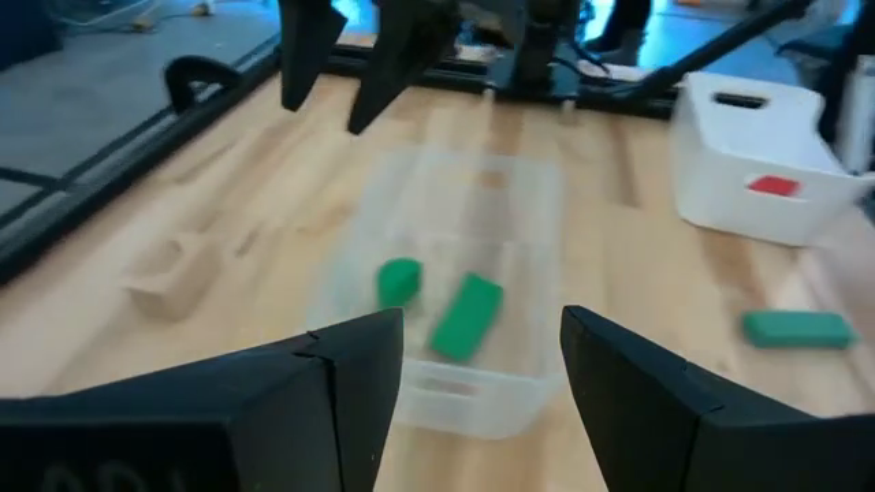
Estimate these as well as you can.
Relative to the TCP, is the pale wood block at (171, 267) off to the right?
No.

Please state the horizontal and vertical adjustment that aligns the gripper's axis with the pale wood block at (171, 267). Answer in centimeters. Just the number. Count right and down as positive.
[-20.6, 6.4]

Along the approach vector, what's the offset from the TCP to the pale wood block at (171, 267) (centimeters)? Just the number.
19.7

